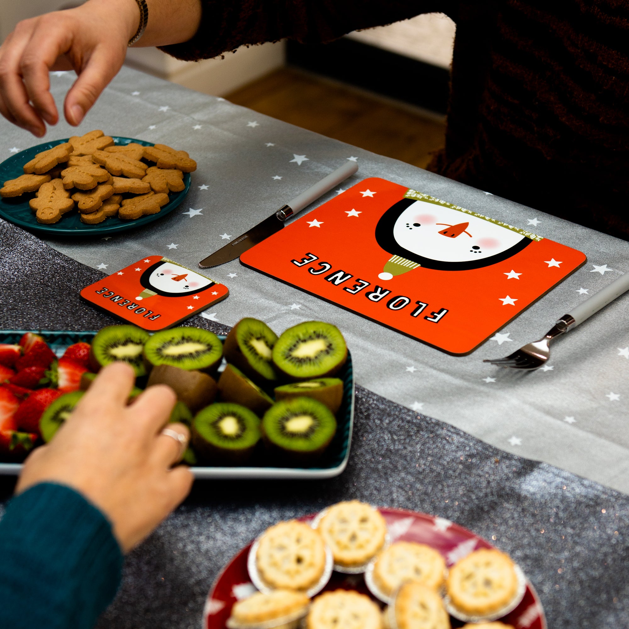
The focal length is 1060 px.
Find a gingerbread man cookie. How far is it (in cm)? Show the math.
Location: (120, 164)
Opposite edges: (91, 154), (146, 172)
Span in the image = √((146 - 91)² + (172 - 154)²) = 58 px
Actual span ≈ 5.3 cm
Distance from the camera = focal length · actual span / span in the image = 1060 · 5.3 / 58 = 96.9 cm
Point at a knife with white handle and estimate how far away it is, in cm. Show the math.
Location: (278, 218)
Opposite edges: (201, 267), (357, 164)
Span in the image = √((357 - 201)² + (267 - 164)²) = 187 px
Actual span ≈ 17.2 cm
Distance from the camera = focal length · actual span / span in the image = 1060 · 17.2 / 187 = 97.5 cm
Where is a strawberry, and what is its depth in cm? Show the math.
Location: (34, 409)
Opposite edges: (19, 427), (51, 388)
Span in the image = √((51 - 19)² + (427 - 388)²) = 50 px
Actual span ≈ 3.5 cm
Distance from the camera = focal length · actual span / span in the image = 1060 · 3.5 / 50 = 74.2 cm
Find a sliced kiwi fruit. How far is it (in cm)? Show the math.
Location: (184, 349)
Opposite edges: (144, 347), (222, 351)
Span in the image = √((222 - 144)² + (351 - 347)²) = 78 px
Actual span ≈ 5.6 cm
Distance from the camera = focal length · actual span / span in the image = 1060 · 5.6 / 78 = 76.1 cm
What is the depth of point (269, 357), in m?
0.77
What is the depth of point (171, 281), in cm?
90.0
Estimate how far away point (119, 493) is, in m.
0.62
